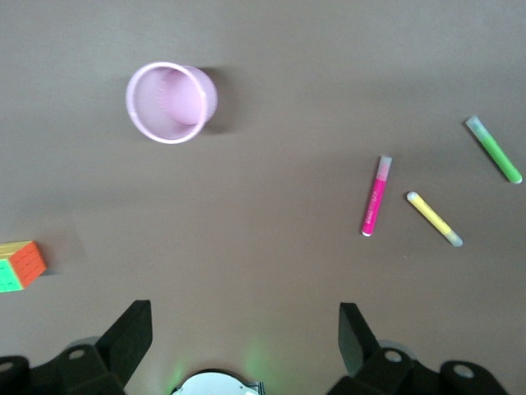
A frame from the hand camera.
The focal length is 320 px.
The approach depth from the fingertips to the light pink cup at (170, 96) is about two hundred ninety-eight millimetres.
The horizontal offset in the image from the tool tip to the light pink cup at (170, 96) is one hundred twenty-three millimetres to the left.
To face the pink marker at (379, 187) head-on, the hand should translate one hundred eighty-four millimetres to the right and fifty-five millimetres up.
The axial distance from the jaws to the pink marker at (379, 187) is three hundred thirty millimetres.
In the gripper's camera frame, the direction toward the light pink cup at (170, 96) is up.
